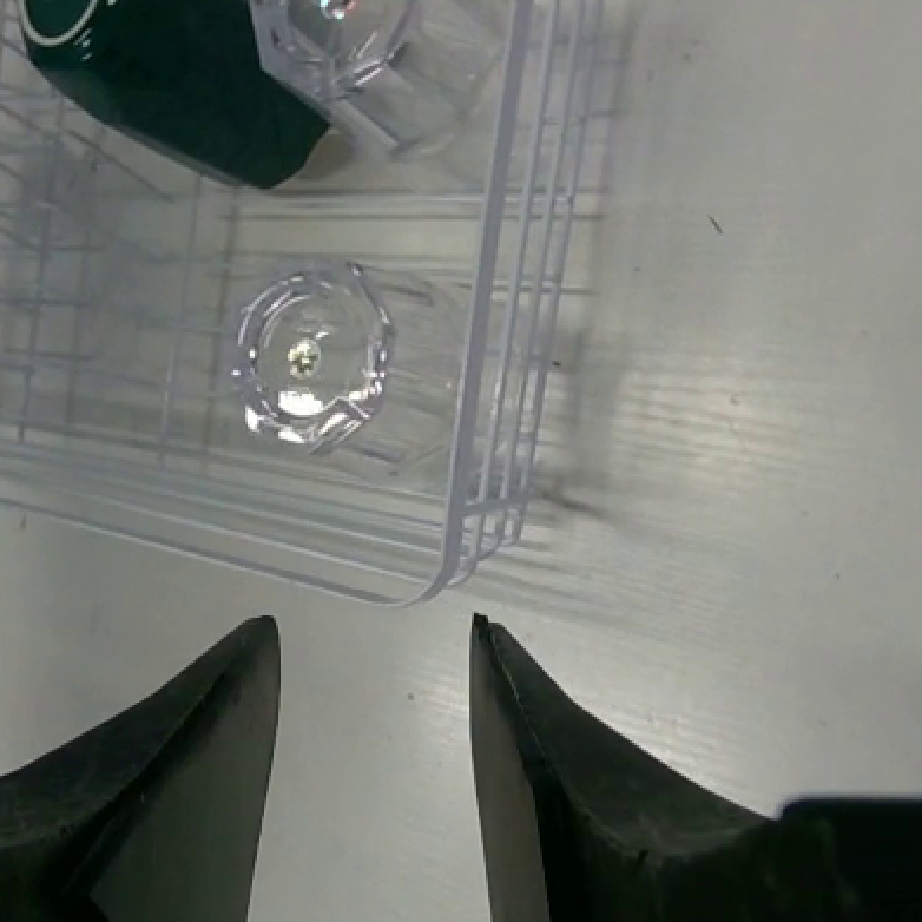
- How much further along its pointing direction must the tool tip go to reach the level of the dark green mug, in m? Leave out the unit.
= 0.257
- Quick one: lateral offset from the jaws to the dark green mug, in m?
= 0.086 to the left
